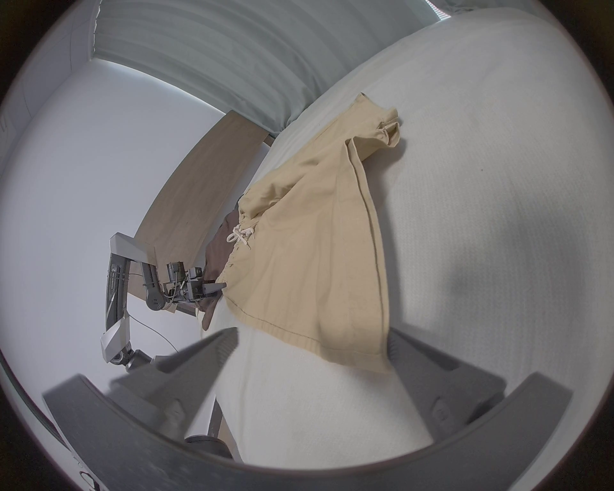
Seen from the camera, the point at (410, 170) lies at a depth of 0.128 meters.
The photo places the point at (444, 179) at a depth of 0.099 meters.
The distance of the point at (176, 158) from the point at (304, 362) is about 1.365 meters.
The camera depth at the point at (206, 179) is 0.951 meters.
The range from the camera to the point at (304, 362) is 0.132 meters.
A straight line from the point at (370, 379) to the point at (410, 170) would be 0.171 meters long.
As the crow flies, the point at (444, 179) to the point at (257, 211) is 0.356 meters.
